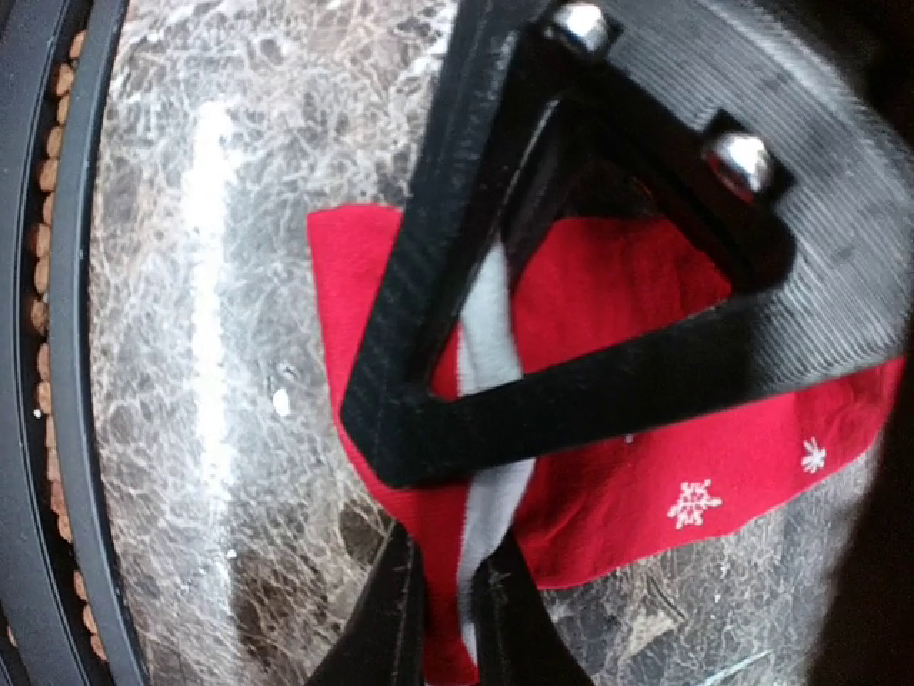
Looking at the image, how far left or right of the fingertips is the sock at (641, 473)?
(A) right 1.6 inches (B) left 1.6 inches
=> A
